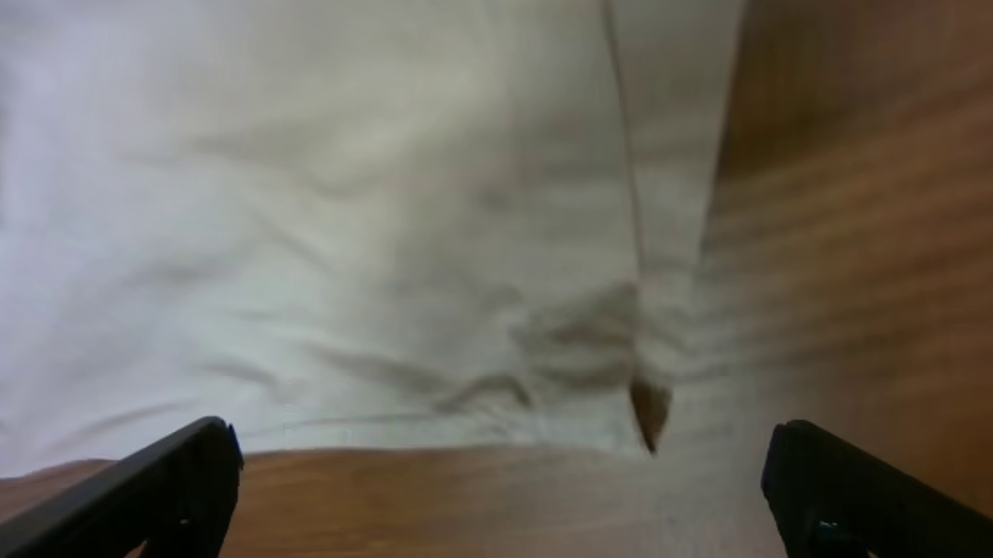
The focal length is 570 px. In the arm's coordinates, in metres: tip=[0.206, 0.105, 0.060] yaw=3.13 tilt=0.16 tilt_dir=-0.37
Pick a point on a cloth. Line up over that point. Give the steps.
Cloth: pixel (299, 210)
Spot straight below the gripper: (540, 273)
Gap right in the picture: about -0.071 m
Gap up in the picture: about 0.014 m
Picture right, in the arm's axes = (cos(yaw), sin(yaw)) = (cos(3.13), sin(3.13)) = (-1.000, 0.012)
Picture up, in the arm's axes = (-sin(yaw), cos(yaw)) = (-0.012, -1.000)
Move = gap right * picture right + gap up * picture up = -0.071 * (-1.000, 0.012) + 0.014 * (-0.012, -1.000) = (0.071, -0.015) m
New position = tip + move = (0.206, 0.105) + (0.071, -0.015) = (0.277, 0.090) m
Length of the move = sqrt(0.071^2 + (-0.015)^2) = 0.073 m
Already lined up (within 0.02 m)? 0.073 >= 0.02, so no
